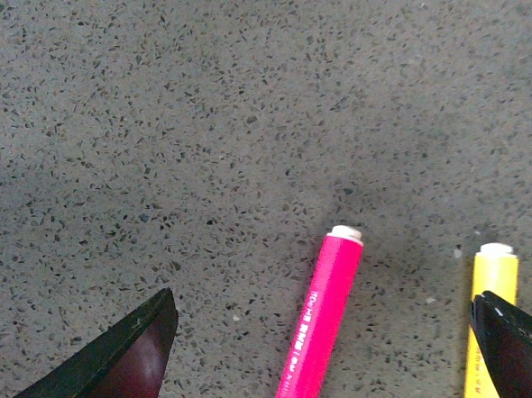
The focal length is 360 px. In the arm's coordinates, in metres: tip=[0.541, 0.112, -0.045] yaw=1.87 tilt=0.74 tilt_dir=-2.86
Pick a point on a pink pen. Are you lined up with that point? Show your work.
Pink pen: pixel (339, 257)
Spot straight below the gripper: (306, 300)
Gap right in the picture ≈ 0.013 m
Gap up in the picture ≈ 0.017 m
Picture right, in the arm's axes = (cos(yaw), sin(yaw)) = (cos(1.87), sin(1.87)) = (-0.295, 0.956)
Picture up, in the arm's axes = (-sin(yaw), cos(yaw)) = (-0.956, -0.295)
Move = gap right × picture right + gap up × picture up = 0.013 × (-0.295, 0.956) + 0.017 × (-0.956, -0.295) = (-0.020, 0.007) m
Target = tip + move = (0.541, 0.112) + (-0.020, 0.007) = (0.521, 0.119) m
Distance to move = √((-0.020)² + 0.007²) = 0.021 m
Lined up (within 0.02 m)? 0.021 ≥ 0.02, so no
